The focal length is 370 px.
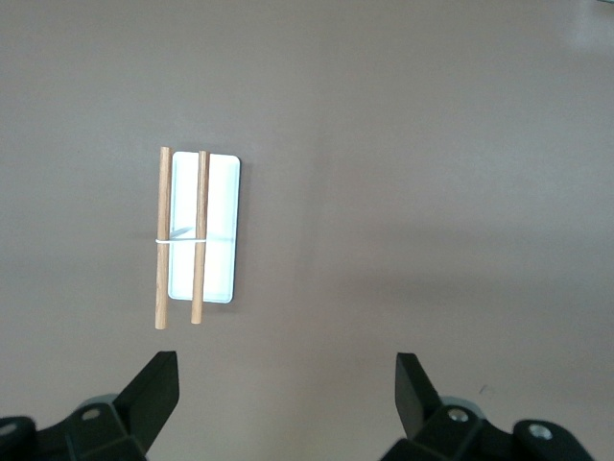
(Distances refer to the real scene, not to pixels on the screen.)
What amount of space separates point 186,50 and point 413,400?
61.0 cm

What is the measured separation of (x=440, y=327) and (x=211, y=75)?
1.830ft

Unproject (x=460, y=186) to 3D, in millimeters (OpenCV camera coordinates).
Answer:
(246, -78, 604)

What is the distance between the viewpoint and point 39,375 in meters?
0.636

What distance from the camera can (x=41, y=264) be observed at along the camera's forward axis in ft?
2.013

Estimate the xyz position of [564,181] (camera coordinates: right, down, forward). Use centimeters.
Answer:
(41.7, -8.8, 60.4)

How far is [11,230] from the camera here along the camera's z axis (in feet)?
1.988

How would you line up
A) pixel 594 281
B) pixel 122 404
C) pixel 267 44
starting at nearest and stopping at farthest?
1. pixel 122 404
2. pixel 267 44
3. pixel 594 281

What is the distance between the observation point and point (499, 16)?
57.2 centimetres

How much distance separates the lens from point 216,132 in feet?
1.936

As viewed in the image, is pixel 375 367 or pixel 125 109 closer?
pixel 125 109

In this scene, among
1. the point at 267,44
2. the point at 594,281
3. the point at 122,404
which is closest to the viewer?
the point at 122,404

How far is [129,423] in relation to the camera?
11.4 centimetres

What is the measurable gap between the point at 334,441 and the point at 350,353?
166 mm

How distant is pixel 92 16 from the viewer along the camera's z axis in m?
0.567

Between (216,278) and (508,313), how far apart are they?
1.635 feet

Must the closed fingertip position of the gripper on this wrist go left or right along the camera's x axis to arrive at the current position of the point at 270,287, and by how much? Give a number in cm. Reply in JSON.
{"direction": "left", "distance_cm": 5.6}

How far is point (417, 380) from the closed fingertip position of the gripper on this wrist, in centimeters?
6.3

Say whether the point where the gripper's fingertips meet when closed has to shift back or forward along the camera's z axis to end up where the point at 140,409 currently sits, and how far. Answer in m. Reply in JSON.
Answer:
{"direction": "back", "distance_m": 0.045}

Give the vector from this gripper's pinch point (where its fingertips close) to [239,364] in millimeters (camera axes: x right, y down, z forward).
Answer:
(-111, 161, 474)

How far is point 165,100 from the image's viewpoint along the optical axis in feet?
1.915

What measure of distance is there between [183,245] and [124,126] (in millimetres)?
212

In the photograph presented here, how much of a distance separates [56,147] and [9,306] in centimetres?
28.2

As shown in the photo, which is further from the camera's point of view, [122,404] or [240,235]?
[240,235]

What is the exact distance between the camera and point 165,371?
0.139 m

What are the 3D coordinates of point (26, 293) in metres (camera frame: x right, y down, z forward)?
(-0.477, 0.099, 0.619)

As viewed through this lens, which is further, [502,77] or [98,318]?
[98,318]
